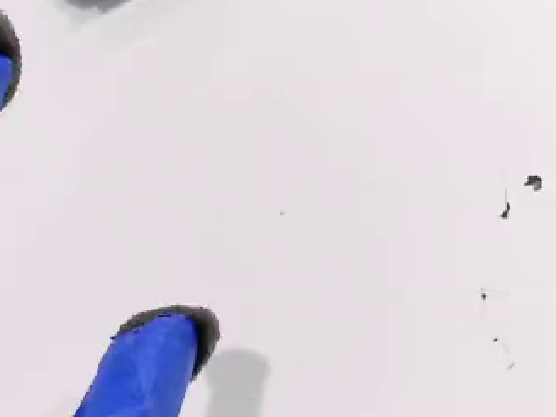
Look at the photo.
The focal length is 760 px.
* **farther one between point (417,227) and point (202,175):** point (202,175)
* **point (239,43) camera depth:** 22 cm
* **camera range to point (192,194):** 21 cm
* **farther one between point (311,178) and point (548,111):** point (311,178)
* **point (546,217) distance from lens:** 16 cm
